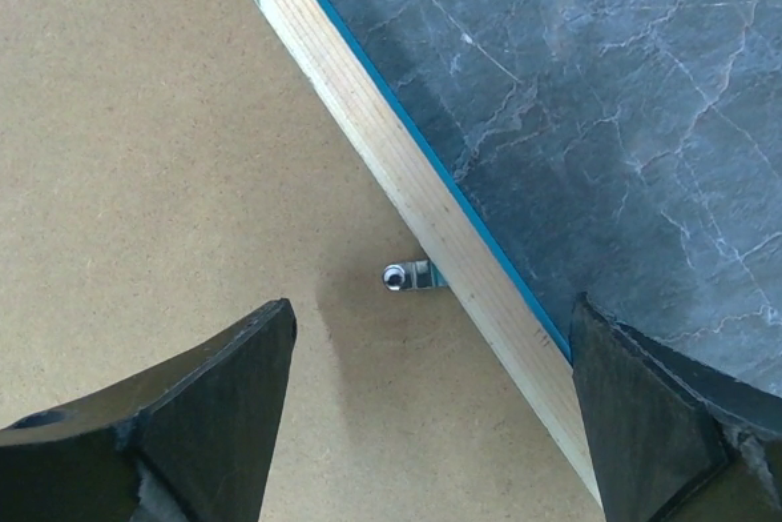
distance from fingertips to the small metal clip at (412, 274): 1.6 cm.
